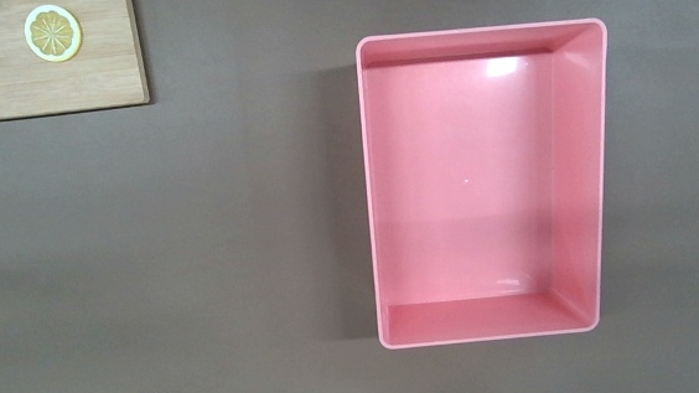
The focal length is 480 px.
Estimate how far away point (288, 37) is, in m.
0.543
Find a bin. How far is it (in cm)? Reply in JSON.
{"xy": [481, 181], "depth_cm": 58.4}
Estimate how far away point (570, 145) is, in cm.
53.7
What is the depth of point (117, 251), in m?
0.594
